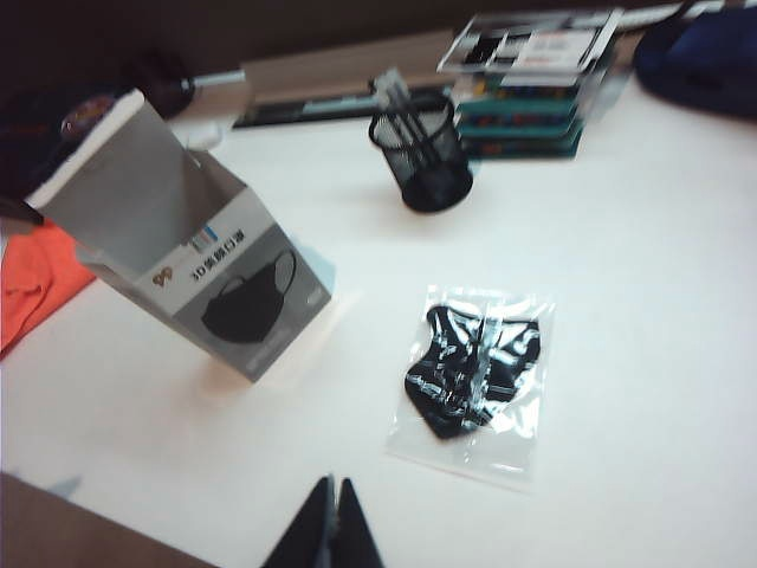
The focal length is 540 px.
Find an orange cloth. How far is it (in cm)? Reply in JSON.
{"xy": [43, 275], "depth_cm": 79.1}
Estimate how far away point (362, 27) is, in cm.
79.4
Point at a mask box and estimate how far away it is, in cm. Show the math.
Position in the image: (163, 224)
Endpoints: (78, 149), (295, 336)
Span in pixels = sqrt((295 - 78)^2 + (336 - 149)^2) = 286 px
Physical span ≈ 25.0 cm
Distance = focal length * physical span / span in pixels = 540 * 25.0 / 286 = 47.2 cm
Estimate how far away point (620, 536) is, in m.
0.351
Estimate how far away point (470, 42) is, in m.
0.633
